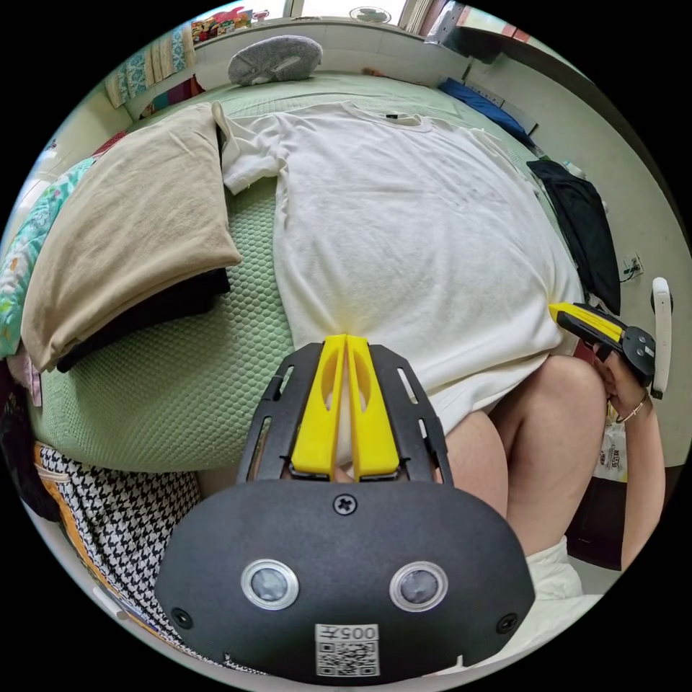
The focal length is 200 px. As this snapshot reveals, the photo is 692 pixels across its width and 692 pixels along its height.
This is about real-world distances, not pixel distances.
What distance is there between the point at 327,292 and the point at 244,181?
14.8 cm

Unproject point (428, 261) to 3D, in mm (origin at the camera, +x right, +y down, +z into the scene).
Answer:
(72, -81, 167)

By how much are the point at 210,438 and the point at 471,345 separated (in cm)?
23.8

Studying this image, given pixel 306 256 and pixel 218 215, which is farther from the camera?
pixel 306 256

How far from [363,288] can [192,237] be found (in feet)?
0.443

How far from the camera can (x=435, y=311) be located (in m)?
0.161

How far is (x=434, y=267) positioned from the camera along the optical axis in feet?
0.547

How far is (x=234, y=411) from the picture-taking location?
141 mm

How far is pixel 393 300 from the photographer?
0.159 metres

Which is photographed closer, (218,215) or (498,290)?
(218,215)

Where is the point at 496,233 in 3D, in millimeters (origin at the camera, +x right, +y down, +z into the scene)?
(183, -145, 188)

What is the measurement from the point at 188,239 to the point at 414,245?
18.6 cm

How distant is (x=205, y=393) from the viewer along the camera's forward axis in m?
0.136

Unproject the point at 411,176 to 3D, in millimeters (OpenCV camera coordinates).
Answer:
(75, -214, 188)

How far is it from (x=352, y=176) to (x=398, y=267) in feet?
0.424

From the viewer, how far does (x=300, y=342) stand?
15.0cm

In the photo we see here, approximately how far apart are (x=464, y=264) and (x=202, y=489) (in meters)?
0.796

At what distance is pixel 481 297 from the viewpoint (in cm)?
16.7

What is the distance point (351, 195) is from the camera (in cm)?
17.0

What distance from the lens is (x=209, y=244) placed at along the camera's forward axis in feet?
0.341
